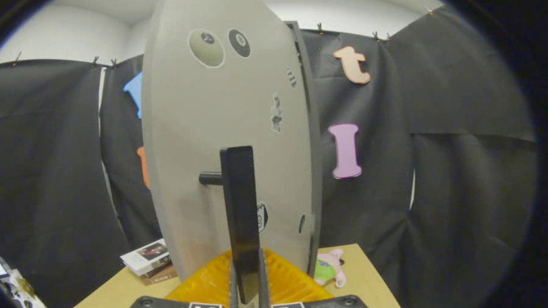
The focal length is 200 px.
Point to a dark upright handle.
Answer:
[240, 213]

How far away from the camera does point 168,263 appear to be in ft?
2.08

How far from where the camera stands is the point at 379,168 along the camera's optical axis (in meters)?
0.94

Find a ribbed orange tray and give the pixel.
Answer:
(284, 280)

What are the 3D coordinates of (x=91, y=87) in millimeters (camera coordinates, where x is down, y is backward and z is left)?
(-524, -722, 1072)

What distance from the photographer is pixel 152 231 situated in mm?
888

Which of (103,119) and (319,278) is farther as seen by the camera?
(103,119)

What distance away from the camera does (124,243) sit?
2.724 ft

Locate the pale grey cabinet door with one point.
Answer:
[220, 128]

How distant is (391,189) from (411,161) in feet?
0.72

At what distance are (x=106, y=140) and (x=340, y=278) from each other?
1473mm

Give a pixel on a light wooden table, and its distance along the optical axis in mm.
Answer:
(117, 295), 374 mm

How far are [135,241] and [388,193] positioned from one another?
61.48 inches

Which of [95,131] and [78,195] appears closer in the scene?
[78,195]

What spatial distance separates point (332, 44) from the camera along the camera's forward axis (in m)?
0.93

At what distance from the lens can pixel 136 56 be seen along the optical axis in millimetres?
851

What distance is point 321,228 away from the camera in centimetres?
97.9

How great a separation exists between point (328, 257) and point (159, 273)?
28.74 inches

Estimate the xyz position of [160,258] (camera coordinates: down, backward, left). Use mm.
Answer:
(504, -612, 469)

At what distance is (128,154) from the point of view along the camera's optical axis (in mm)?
884
